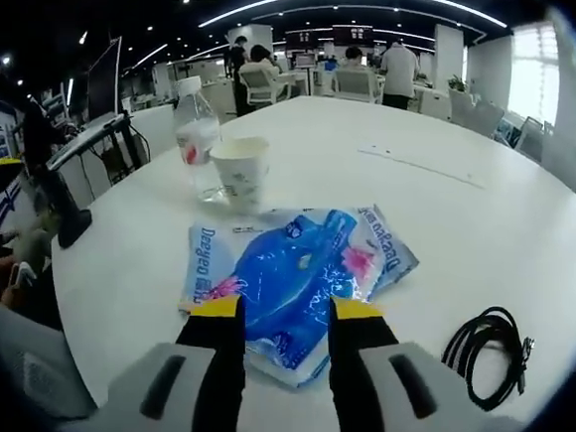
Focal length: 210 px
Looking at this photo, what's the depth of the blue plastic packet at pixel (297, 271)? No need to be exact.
About 16 cm.
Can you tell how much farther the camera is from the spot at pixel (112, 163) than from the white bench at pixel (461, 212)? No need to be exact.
About 107 cm.
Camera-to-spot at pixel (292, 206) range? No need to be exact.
About 28 cm.
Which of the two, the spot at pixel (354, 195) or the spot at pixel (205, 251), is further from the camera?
The spot at pixel (354, 195).
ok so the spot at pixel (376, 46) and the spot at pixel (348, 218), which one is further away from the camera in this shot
The spot at pixel (376, 46).
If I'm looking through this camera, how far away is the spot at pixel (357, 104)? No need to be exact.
About 77 cm.
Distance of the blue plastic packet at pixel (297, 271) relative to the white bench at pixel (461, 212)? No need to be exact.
About 28 cm.
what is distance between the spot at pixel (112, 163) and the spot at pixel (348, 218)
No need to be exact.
About 199 cm.
